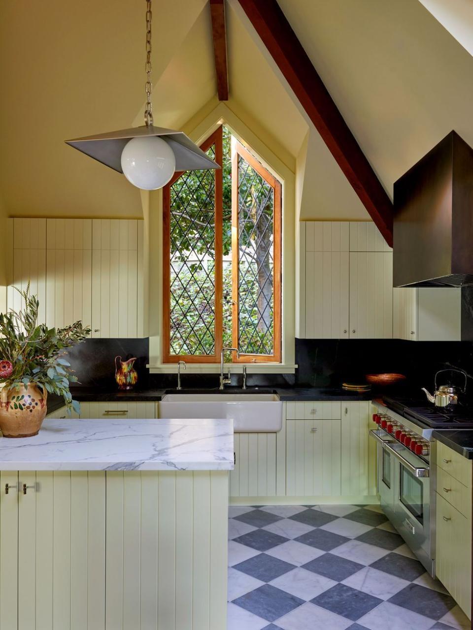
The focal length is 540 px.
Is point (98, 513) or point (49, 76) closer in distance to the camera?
point (98, 513)

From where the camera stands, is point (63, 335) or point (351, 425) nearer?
point (63, 335)

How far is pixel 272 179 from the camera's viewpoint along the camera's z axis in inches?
199

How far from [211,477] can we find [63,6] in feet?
9.86

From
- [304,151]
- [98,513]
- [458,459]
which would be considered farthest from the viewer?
[304,151]

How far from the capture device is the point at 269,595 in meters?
3.03

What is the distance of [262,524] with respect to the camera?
402 centimetres

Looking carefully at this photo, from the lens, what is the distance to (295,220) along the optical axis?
4930 millimetres

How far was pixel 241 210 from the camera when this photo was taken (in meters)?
5.06

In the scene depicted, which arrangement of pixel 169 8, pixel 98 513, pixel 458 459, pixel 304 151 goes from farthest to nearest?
pixel 304 151 → pixel 169 8 → pixel 458 459 → pixel 98 513

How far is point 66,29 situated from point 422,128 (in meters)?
2.31

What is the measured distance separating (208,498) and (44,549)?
2.33 feet

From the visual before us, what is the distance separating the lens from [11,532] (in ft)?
7.39

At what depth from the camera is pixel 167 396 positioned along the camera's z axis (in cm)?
450

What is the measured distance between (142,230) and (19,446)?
249cm

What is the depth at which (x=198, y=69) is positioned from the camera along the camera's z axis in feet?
13.8

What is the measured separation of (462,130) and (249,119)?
2.49 meters

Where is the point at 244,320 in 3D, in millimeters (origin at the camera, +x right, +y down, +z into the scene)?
(71, 53, 5086)

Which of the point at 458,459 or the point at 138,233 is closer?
the point at 458,459

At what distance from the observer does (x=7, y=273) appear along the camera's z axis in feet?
14.6

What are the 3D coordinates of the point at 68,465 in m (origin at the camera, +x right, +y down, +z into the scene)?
(-0.67, 0.60, 2.16)

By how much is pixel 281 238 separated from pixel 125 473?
127 inches

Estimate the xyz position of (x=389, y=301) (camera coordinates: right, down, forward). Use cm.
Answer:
(131, -11, 465)
